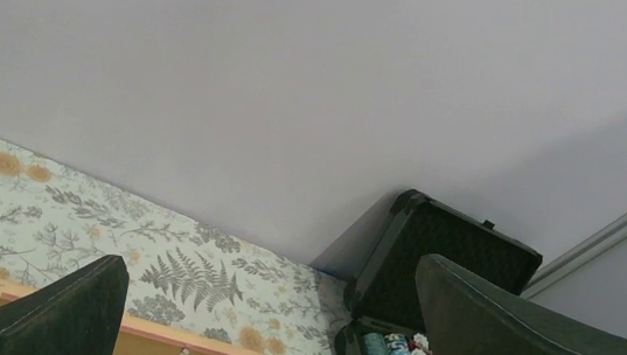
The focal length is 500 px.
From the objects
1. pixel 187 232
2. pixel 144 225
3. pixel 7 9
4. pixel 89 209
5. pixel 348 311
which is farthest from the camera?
pixel 348 311

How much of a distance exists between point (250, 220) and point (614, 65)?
1.790ft

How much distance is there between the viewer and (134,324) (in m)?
0.56

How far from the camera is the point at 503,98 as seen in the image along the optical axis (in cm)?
69.4

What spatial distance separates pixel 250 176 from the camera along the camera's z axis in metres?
0.72

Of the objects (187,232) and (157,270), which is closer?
(157,270)

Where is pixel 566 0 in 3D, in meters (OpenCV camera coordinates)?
(0.296, -0.207, 0.613)

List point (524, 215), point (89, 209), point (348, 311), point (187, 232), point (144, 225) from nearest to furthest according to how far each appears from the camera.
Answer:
1. point (89, 209)
2. point (144, 225)
3. point (187, 232)
4. point (348, 311)
5. point (524, 215)

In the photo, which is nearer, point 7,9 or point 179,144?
point 7,9

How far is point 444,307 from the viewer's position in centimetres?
12.7

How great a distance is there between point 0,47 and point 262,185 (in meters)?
0.37

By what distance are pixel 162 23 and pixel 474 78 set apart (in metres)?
0.39

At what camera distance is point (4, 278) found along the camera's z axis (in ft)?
1.65

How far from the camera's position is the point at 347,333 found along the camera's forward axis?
0.75m

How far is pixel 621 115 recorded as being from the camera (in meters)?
0.74

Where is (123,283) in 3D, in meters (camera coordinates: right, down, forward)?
(-0.055, 0.031, 0.141)

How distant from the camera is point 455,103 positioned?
2.256ft

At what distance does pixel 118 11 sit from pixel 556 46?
0.53 m

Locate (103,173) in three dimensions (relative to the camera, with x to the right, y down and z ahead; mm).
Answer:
(-291, -5, 677)

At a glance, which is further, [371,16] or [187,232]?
[187,232]

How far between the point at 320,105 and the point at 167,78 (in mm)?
195

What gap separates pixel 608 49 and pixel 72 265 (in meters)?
0.72

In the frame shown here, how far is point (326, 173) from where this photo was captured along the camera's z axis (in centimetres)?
73.6
